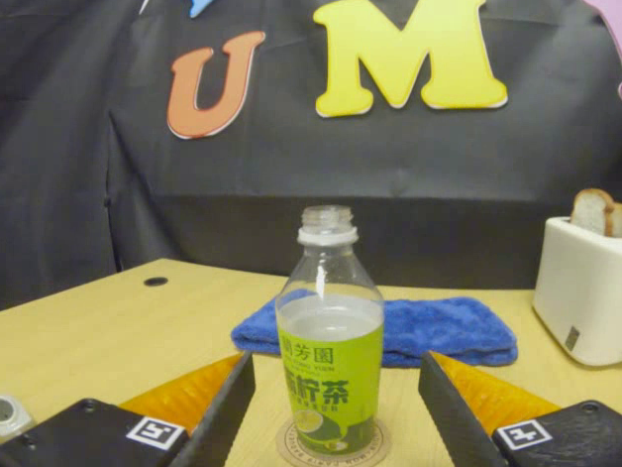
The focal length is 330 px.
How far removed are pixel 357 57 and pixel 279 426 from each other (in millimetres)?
671

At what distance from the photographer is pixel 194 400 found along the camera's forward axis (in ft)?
0.32

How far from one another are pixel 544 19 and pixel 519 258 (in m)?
0.52

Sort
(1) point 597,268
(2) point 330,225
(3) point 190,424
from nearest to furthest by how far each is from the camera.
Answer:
(3) point 190,424, (2) point 330,225, (1) point 597,268

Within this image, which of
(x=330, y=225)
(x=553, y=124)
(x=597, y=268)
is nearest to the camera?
(x=330, y=225)

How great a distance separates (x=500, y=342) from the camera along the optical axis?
0.963ft

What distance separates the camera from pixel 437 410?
0.11m

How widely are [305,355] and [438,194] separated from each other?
0.43m

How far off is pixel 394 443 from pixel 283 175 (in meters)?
0.56

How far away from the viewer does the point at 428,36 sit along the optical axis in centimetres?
45.8

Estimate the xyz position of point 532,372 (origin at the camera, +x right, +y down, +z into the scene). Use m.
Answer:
(0.242, 0.182, 0.260)

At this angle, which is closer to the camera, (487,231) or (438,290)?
(487,231)

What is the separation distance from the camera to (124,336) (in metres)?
0.39

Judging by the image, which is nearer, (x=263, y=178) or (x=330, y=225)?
(x=330, y=225)

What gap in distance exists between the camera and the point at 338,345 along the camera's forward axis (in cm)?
15.0

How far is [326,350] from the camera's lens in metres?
0.15

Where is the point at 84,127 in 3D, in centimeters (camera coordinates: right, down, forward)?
(-84.1, -41.8, 88.0)

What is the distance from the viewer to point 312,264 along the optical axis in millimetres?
167

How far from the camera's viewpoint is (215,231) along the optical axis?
0.76m

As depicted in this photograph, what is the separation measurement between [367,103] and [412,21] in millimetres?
227

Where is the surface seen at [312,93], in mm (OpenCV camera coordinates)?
(-2, -321, 592)

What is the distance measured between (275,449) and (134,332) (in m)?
0.32

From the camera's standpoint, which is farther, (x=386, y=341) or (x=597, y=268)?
(x=386, y=341)
